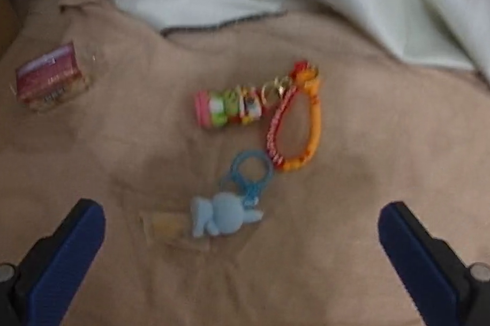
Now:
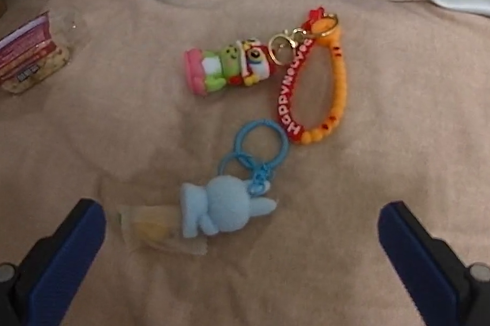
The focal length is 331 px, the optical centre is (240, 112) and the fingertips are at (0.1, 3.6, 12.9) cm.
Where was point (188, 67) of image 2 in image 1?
[197, 105]
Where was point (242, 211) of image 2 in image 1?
[238, 219]
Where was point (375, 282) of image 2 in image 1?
[335, 276]
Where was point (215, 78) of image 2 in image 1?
[219, 116]
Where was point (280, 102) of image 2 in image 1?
[268, 137]
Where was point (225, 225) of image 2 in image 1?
[225, 228]
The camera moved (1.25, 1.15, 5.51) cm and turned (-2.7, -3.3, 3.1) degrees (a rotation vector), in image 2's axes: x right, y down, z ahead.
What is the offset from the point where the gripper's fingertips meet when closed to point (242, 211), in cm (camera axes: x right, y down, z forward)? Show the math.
Match in image 1: (238, 219)
Lens distortion: small
With the camera's turn undone = (238, 219) rotated by (2.7, 3.3, -3.1) degrees = (262, 202)
Shift in x = 262 − 242 = 20 px
Pixels from centre = 262 − 240 = 22 px
Depth = (focal length × move right − pixels from centre × move ahead) / shift = (331 × 1.25 − 22 × 5.51) / 20 = (413.75 − 121.22) / 20 = 292.53 / 20 = 14.6 cm
Right of the camera ≈ 0.1 cm
Down from the camera ≈ 4.6 cm
From the fingertips = (right, down, depth) − fingertips = (0.1, 4.6, 14.6) − (0.1, 3.6, 12.9) = (0.0, 1.0, 1.7) cm
Between the fingers? maybe
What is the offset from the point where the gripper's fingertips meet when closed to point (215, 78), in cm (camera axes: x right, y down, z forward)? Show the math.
Match in image 1: (219, 116)
Lens distortion: small
With the camera's turn undone = (219, 116) rotated by (2.7, 3.3, -3.1) degrees = (238, 101)
Shift in x = 238 − 215 = 23 px
Pixels from centre = 238 − 240 = -2 px
Depth = (focal length × move right − pixels from centre × move ahead) / shift = (331 × 1.25 − (-2) × 5.51) / 23 = (413.75 − (-11.02)) / 23 = 424.77 / 23 = 18.5 cm
Right of the camera = (x − centre x) × depth / focal length = (215 − 240) × 18.5 / 331 = -1.4 cm
Down from the camera = (y − centre y) × depth / focal length = (78 − 112) × 18.5 / 331 = -1.9 cm
From the fingertips = (right, down, depth) − fingertips = (-1.4, -1.9, 18.5) − (0.1, 3.6, 12.9) = (-1.5, -5.5, 5.6) cm
Between the fingers? no
